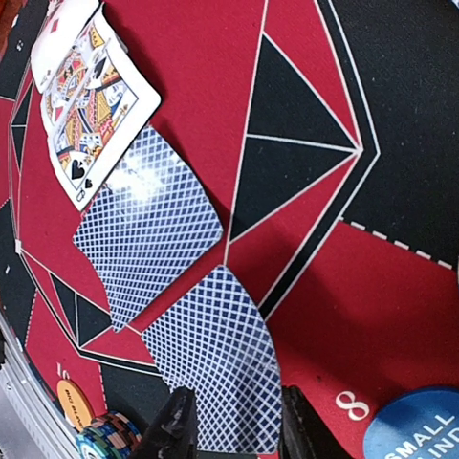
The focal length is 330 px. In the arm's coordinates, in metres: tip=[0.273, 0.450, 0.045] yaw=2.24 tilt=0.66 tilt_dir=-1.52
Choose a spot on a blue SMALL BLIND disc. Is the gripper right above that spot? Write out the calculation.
Blue SMALL BLIND disc: pixel (427, 425)
Where the gripper would land: (253, 386)
Offset right in the image ≈ 0.060 m
Offset up in the image ≈ -0.013 m
Image right, in the arm's axes = (cos(yaw), sin(yaw)) = (cos(2.24), sin(2.24)) = (-0.620, 0.784)
Image up, in the arm's axes = (-sin(yaw), cos(yaw)) = (-0.784, -0.620)
Move = offset right × image right + offset up × image up = 0.060 × (-0.620, 0.784) + (-0.013) × (-0.784, -0.620) = (-0.027, 0.055) m
Goal = tip + move = (0.273, 0.450) + (-0.027, 0.055) = (0.246, 0.505) m
Length of the move = √((-0.027)² + 0.055²) = 0.061 m
Lined up (within 0.02 m)? 0.061 ≥ 0.02, so no
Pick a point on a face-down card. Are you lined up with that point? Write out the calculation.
Face-down card: pixel (208, 355)
Where the gripper would land: (253, 386)
Offset right in the image ≈ -0.023 m
Offset up in the image ≈ 0.005 m
Image right, in the arm's axes = (cos(yaw), sin(yaw)) = (cos(2.24), sin(2.24)) = (-0.620, 0.784)
Image up, in the arm's axes = (-sin(yaw), cos(yaw)) = (-0.784, -0.620)
Move = offset right × image right + offset up × image up = -0.023 × (-0.620, 0.784) + 0.005 × (-0.784, -0.620) = (0.010, -0.021) m
Goal = tip + move = (0.273, 0.450) + (0.010, -0.021) = (0.283, 0.429) m
Length of the move = √(0.010² + (-0.021)²) = 0.023 m
Lined up (within 0.02 m)? 0.023 ≥ 0.02, so no
